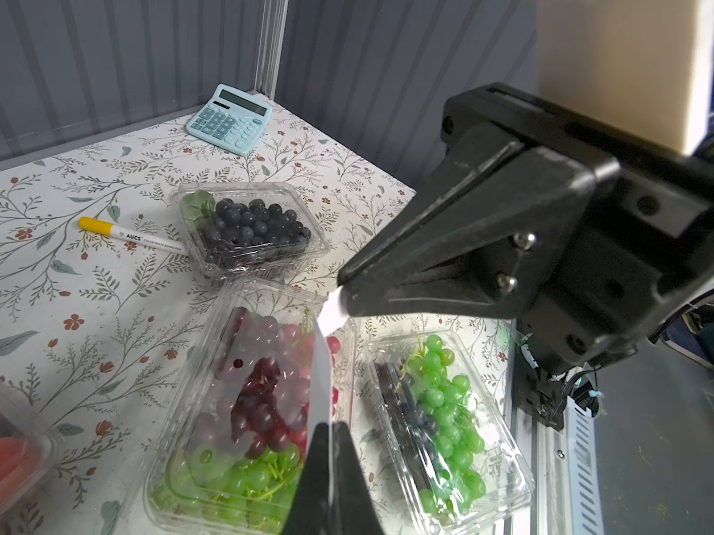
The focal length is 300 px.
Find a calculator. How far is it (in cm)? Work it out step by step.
Position in the image: (229, 123)
Opposite edges: (203, 106), (262, 132)
Span in pixels = √((262 - 203)² + (132 - 106)²) = 64 px
Physical span ≈ 12.3 cm
Depth = focal length · physical span / span in pixels = 300 · 12.3 / 64 = 57.7 cm
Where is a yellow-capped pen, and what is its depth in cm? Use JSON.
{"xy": [93, 225], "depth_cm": 36.9}
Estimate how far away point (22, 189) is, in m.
0.382
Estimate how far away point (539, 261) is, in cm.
10.4
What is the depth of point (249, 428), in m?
0.247
